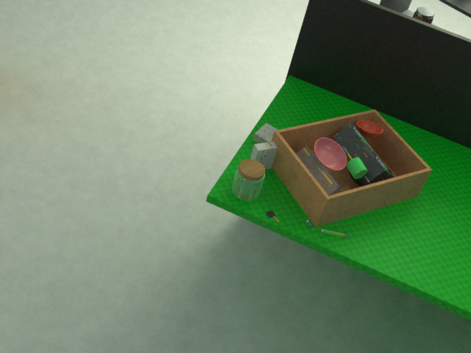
Operator: Estimate the distance that separates the bowl at x=369, y=129 and the box at x=363, y=152.
a) 0.09 m b) 0.14 m
Robot: b)
Operator: Estimate the distance that separates the cylinder at x=356, y=168 and the point at x=427, y=212.
a) 1.20 m b) 0.28 m c) 0.58 m
Robot: b)
Operator: Estimate the distance that separates the point at x=190, y=154 and the point at x=377, y=176.
a) 0.94 m b) 1.33 m
Robot: b)
